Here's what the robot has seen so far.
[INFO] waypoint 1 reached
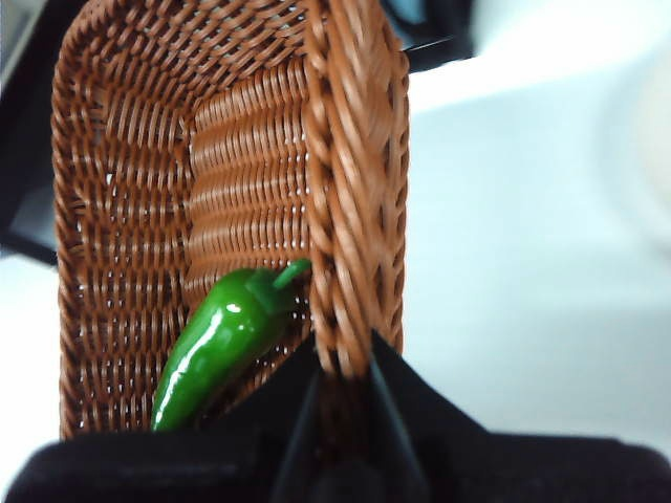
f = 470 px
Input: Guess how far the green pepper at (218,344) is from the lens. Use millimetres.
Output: 177 mm
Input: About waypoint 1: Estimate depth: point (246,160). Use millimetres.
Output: 214 mm
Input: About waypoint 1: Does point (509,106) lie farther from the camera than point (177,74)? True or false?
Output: True
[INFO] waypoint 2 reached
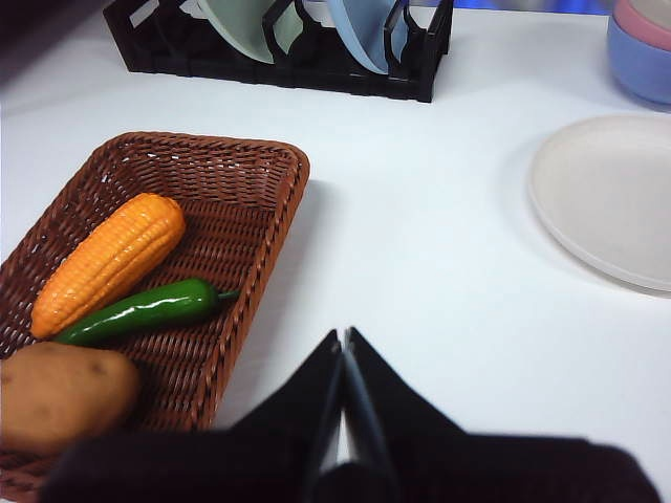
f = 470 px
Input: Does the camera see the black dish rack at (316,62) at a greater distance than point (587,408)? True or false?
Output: True
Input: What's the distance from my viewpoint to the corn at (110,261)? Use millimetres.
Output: 346 mm
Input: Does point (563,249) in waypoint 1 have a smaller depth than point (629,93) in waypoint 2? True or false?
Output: True
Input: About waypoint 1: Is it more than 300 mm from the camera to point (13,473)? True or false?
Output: True
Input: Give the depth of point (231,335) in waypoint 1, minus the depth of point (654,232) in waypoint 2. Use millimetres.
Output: -216 mm
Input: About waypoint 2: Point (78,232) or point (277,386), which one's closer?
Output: Point (277,386)
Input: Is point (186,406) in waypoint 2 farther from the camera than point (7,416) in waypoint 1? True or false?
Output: False
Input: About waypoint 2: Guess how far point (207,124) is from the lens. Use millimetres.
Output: 549 mm
